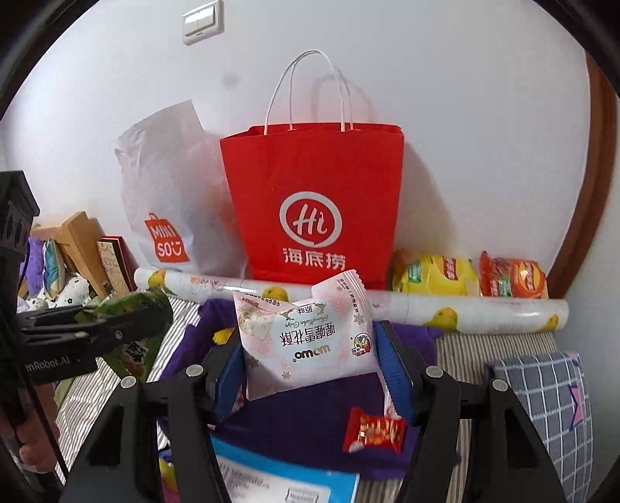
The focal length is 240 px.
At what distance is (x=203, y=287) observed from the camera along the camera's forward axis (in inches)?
14.25

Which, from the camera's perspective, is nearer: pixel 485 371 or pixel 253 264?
pixel 485 371

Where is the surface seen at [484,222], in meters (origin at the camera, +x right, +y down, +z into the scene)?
(0.326, -0.079, 0.371)

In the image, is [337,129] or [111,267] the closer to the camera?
[337,129]

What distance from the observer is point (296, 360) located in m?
0.094

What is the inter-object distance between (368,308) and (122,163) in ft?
1.304

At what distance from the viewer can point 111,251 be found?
0.589 m

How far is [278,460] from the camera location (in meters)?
0.167

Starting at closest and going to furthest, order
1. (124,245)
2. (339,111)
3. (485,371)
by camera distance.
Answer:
(485,371) < (339,111) < (124,245)

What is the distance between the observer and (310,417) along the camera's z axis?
247 mm

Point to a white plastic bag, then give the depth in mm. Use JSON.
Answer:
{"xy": [163, 185], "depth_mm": 280}

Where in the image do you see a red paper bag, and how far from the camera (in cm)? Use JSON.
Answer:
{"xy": [313, 194], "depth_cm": 28.3}

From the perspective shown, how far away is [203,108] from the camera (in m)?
0.337

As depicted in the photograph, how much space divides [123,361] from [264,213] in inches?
9.98

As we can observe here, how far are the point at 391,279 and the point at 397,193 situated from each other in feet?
0.609

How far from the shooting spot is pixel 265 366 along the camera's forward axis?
0.093 meters

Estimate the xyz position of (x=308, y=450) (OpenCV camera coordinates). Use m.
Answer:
(-0.008, 0.214, 0.209)

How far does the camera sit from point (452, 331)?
30.5cm

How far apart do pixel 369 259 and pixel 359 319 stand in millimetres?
232
